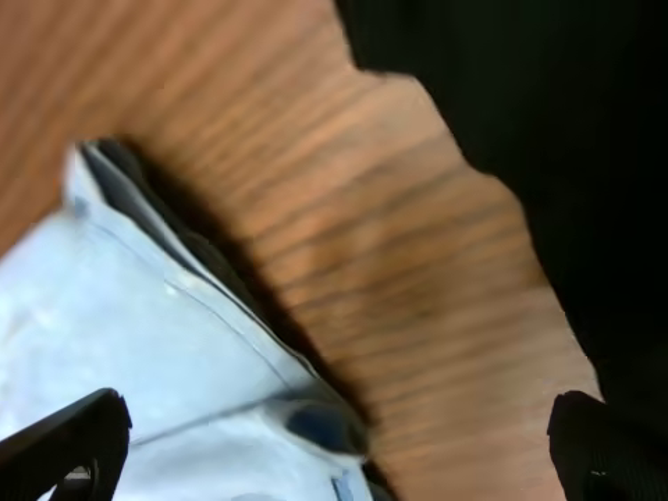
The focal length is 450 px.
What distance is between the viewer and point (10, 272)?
187mm

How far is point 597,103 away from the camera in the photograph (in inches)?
3.84

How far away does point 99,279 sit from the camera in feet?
0.527

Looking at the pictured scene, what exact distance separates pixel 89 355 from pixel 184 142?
0.343 ft

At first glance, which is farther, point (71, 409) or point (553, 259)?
point (553, 259)

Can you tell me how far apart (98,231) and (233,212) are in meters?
0.042

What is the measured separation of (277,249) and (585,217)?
0.292 feet

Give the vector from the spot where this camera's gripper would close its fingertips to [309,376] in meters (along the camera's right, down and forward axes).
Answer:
(-0.009, 0.007, 0.055)

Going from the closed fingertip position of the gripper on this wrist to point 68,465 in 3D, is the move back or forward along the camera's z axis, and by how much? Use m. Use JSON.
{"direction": "back", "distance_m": 0.019}

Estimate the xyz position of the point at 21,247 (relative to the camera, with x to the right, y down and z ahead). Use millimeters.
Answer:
(-124, -1, 179)

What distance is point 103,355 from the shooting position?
0.186 m

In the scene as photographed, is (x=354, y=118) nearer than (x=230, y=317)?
Yes

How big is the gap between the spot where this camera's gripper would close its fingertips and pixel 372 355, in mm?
55

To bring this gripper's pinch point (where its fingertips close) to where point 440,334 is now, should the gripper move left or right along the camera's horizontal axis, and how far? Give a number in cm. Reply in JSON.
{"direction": "right", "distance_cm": 3.1}

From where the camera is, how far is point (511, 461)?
142mm

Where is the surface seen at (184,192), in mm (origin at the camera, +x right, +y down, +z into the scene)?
(-51, -20, 155)

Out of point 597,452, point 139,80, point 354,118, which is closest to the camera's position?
point 597,452

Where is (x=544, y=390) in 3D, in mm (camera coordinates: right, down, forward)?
(61, 40, 129)

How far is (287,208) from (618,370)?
0.103 metres

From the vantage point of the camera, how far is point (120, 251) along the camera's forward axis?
5.59 inches

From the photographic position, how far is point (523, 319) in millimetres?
124

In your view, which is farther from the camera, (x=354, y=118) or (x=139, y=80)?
(x=139, y=80)

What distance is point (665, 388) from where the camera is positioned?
0.372 feet

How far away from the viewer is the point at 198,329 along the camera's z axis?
6.13 inches

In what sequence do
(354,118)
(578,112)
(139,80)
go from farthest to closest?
(139,80)
(354,118)
(578,112)

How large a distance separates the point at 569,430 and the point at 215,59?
0.131 meters

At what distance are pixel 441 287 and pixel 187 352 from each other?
0.313ft
